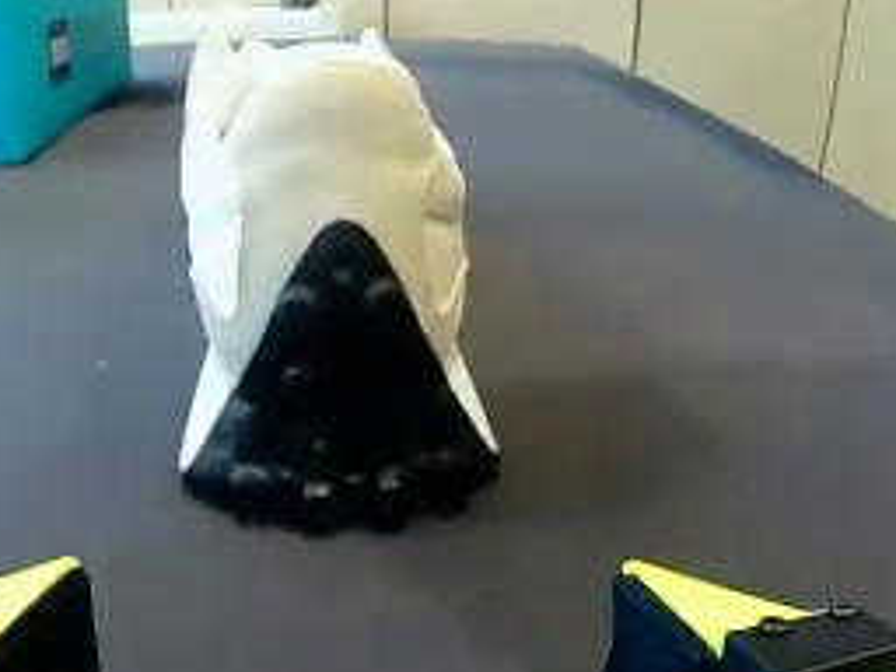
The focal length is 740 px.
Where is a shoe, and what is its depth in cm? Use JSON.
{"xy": [337, 400], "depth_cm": 18.2}
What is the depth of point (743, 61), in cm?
214.6
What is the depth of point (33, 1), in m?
0.51
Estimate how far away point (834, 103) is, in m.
2.16
